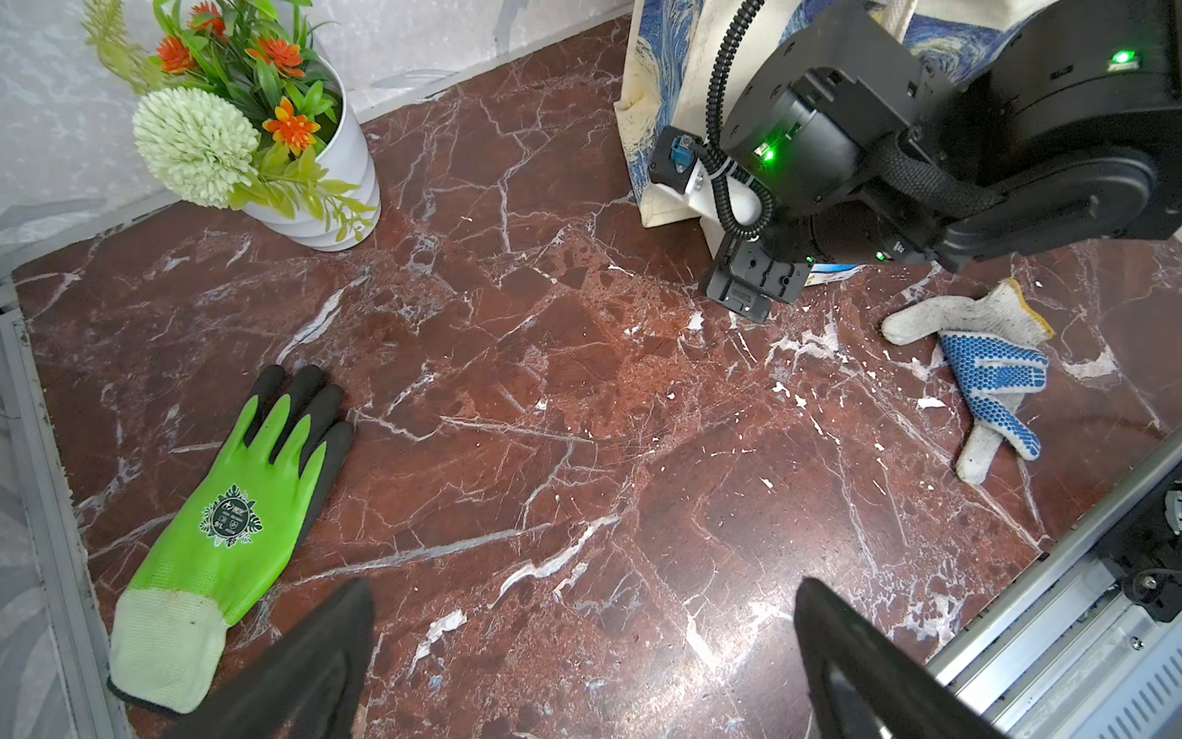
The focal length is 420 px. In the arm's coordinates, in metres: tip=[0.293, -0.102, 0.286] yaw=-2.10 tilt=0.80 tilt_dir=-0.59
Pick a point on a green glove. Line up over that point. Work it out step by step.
Green glove: at (237, 507)
Spot straight below the gripper: (568, 542)
Offset right in the image ~ -0.263 m
Offset up in the image ~ 0.027 m
Image right, in the arm's axes = (cos(yaw), sin(yaw)) = (cos(-2.10), sin(-2.10)) = (-0.505, -0.863)
Image up, in the arm's axes = (-sin(yaw), cos(yaw)) = (0.863, -0.505)
Move = offset right * image right + offset up * image up = -0.263 * (-0.505, -0.863) + 0.027 * (0.863, -0.505) = (0.156, 0.213) m
Goal = tip + move = (0.293, -0.102) + (0.156, 0.213) = (0.449, 0.111) m
Length of the move = sqrt(0.156**2 + 0.213**2) = 0.264 m
Lined up before moving (within 0.02 m)? 0.264 >= 0.02, so no
